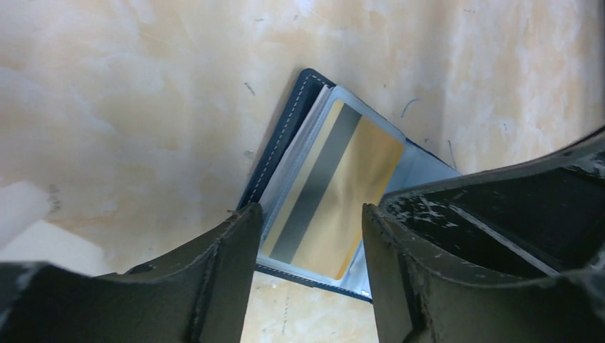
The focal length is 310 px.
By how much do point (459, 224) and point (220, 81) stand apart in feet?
0.38

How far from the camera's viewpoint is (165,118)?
0.12 m

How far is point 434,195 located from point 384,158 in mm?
37

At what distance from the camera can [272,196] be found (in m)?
0.14

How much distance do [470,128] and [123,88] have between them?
0.19 meters

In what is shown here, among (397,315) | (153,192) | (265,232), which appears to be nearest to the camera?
(397,315)

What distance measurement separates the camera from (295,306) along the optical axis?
0.520ft

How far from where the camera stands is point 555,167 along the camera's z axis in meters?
0.11

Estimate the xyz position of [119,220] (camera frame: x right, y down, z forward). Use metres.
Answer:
(-0.073, 0.019, 0.118)

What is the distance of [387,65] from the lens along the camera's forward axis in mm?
164

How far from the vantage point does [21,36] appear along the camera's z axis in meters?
0.10

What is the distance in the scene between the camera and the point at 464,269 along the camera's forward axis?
2.88 inches

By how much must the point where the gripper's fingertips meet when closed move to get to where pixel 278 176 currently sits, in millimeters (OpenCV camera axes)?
(-14, -17, -5)

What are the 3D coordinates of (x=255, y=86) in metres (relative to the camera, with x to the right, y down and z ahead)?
(-0.023, -0.037, 0.134)

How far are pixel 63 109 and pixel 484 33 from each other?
22.7 cm

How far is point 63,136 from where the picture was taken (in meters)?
0.11

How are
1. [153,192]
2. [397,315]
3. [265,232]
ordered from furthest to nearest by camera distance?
[265,232], [153,192], [397,315]

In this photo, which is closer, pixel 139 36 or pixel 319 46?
pixel 139 36

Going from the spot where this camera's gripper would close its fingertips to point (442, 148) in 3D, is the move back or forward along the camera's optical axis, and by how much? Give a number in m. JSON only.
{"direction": "forward", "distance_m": 0.041}

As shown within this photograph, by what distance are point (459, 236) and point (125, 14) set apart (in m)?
0.15

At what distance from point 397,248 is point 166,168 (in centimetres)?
9.2

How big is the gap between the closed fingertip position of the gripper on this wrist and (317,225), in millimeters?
10

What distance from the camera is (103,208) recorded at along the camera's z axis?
115 mm

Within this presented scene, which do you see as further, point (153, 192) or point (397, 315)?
point (153, 192)

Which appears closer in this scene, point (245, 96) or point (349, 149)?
point (245, 96)

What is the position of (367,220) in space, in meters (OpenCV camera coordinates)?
(0.028, 0.023, 0.144)

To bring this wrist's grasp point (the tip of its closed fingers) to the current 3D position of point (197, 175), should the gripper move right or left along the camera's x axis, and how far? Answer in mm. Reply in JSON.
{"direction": "left", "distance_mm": 46}
